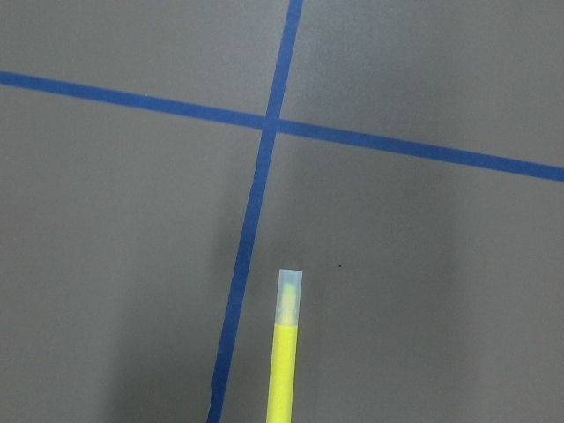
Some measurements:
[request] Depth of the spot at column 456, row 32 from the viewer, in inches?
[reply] 12.0
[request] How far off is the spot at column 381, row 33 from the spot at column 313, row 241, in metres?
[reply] 0.165
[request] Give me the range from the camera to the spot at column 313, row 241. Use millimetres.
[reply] 282
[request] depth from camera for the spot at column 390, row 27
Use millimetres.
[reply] 305
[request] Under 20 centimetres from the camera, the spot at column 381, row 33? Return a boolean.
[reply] False
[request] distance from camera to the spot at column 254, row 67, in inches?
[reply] 11.9
